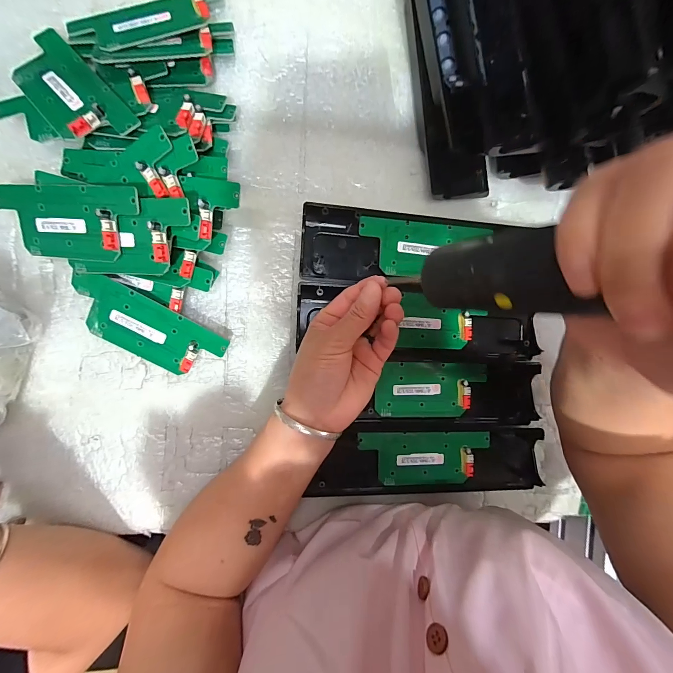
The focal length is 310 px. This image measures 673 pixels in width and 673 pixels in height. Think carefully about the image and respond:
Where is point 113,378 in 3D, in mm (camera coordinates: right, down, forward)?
(-204, 38, 283)

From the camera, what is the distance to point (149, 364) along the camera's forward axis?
0.29 metres

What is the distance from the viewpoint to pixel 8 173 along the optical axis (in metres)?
0.27

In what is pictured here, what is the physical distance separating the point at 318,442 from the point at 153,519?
0.628 feet

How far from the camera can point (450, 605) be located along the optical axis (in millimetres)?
163

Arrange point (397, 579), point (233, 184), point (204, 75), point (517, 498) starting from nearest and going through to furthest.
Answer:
point (397, 579) → point (233, 184) → point (204, 75) → point (517, 498)

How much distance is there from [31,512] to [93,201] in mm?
275

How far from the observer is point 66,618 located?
0.822ft

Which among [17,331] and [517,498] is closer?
[17,331]

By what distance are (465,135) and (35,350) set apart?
435 mm

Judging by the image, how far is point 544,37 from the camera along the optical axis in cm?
26.4

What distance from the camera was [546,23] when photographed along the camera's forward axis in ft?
0.86

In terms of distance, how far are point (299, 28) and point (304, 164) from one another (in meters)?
0.13

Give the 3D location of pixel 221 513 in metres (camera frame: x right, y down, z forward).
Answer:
(-0.088, 0.135, 0.238)

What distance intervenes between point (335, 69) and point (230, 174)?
15.0cm

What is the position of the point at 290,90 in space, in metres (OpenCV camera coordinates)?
(-0.044, -0.239, 0.301)

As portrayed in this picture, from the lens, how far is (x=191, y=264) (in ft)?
0.87

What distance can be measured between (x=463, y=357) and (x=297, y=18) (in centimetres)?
36.9

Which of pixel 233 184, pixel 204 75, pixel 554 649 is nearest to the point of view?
pixel 554 649

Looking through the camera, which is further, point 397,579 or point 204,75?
point 204,75

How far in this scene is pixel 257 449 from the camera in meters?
0.24

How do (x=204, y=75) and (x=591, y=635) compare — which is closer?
(x=591, y=635)

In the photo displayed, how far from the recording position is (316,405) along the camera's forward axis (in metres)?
0.23
